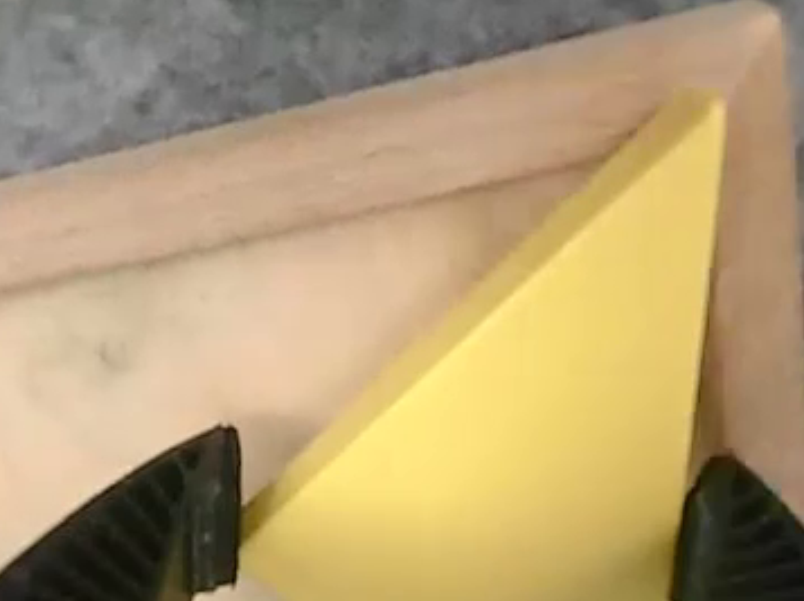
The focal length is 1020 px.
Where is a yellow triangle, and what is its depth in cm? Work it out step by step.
Location: (476, 523)
Edges: (334, 424), (686, 459)
Size in the image = sqrt((686 - 334)**2 + (459 - 424)**2) = 354 px
Real size ~ 3.7 cm
Distance = focal length * real size / size in the image = 1020 * 3.7 / 354 = 10.7 cm
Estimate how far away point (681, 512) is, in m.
0.112
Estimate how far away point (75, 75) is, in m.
0.114
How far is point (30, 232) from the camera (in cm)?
11.4
